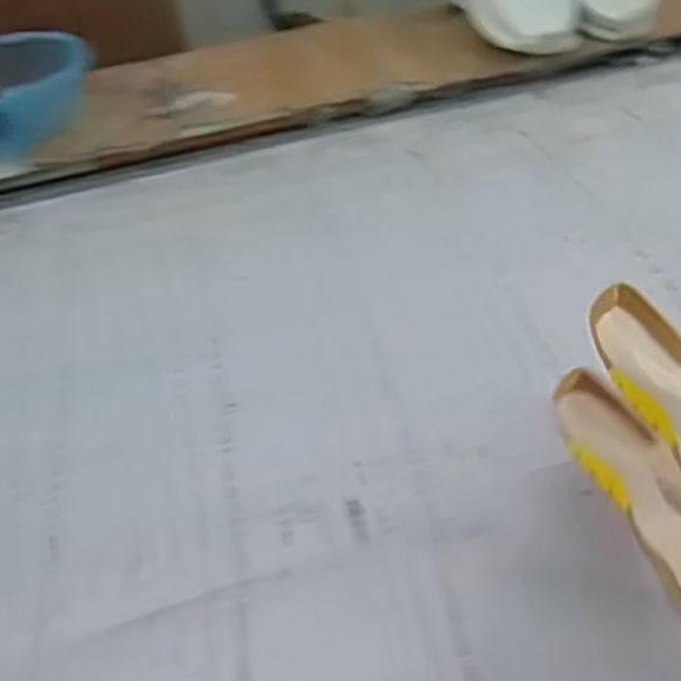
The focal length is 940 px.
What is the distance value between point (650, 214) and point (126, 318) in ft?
1.636

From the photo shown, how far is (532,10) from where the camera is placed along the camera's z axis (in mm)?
1139

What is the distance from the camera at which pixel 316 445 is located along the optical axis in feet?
2.263

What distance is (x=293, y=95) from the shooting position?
3.758 feet

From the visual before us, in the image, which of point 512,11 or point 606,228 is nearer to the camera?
point 606,228

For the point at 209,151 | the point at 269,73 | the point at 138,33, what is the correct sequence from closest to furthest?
the point at 209,151
the point at 269,73
the point at 138,33

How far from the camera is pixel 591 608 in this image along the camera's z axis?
1.809 ft

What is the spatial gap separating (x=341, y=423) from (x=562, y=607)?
0.218m

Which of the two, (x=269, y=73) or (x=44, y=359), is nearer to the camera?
(x=44, y=359)

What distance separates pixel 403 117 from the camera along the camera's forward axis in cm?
110.6

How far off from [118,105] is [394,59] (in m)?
0.349

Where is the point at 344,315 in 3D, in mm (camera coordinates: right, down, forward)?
(4, -23, 820)

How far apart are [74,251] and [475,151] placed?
431mm

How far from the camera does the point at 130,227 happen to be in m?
0.967

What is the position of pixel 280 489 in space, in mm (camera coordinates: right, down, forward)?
(-40, 101, 667)

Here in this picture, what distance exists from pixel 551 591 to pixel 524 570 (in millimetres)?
22

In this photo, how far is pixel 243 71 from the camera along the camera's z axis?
1199mm

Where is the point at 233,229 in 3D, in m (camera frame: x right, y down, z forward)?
(-0.107, -0.114, 0.957)

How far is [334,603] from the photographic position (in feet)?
1.946

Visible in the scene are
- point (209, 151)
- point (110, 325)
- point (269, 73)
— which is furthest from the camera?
point (269, 73)

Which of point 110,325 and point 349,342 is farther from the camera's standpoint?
point 110,325

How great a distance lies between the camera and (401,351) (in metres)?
0.759

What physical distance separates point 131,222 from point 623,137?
53.5 centimetres
